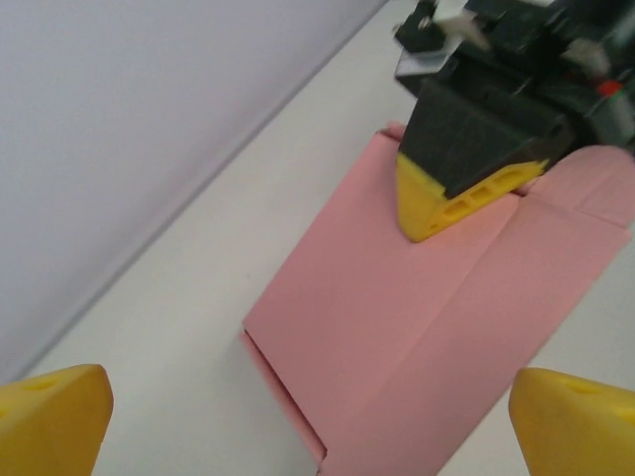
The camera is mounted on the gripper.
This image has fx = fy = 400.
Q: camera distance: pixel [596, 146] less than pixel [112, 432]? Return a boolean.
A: true
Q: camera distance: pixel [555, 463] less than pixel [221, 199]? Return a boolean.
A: true
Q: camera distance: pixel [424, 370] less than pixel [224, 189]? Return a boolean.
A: true
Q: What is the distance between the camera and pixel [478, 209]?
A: 17.4 centimeters
